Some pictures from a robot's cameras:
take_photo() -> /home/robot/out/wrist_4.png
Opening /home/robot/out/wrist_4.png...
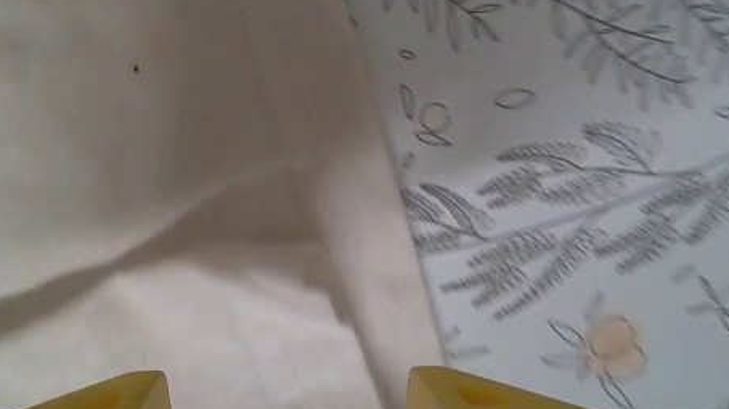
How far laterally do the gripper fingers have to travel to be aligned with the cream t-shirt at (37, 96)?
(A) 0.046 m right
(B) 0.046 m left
(B) 0.046 m left
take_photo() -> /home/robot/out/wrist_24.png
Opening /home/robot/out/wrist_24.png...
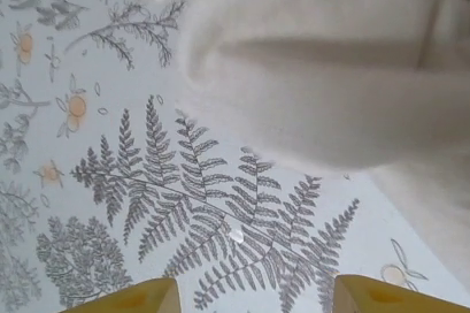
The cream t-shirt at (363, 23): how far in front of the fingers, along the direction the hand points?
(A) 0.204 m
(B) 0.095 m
(B) 0.095 m
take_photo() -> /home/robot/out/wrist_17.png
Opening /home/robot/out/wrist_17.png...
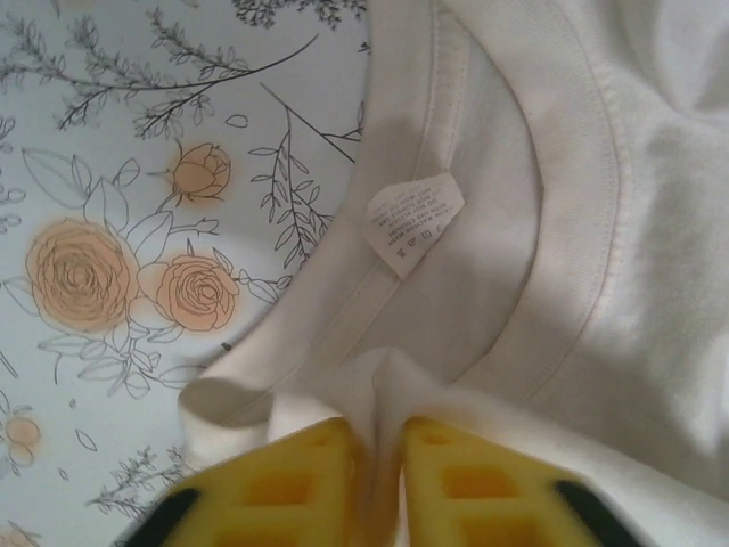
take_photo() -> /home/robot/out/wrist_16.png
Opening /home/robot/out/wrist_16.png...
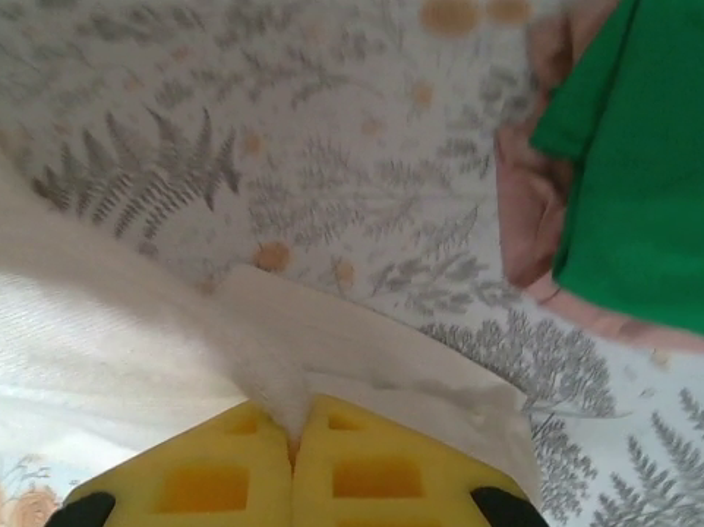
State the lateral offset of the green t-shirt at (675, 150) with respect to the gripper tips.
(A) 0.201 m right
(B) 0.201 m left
(A) 0.201 m right
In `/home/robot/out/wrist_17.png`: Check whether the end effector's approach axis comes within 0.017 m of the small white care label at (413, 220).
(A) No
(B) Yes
(A) No
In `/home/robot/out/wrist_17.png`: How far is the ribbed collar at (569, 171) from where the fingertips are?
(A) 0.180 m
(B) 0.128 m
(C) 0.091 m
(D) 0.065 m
(C) 0.091 m
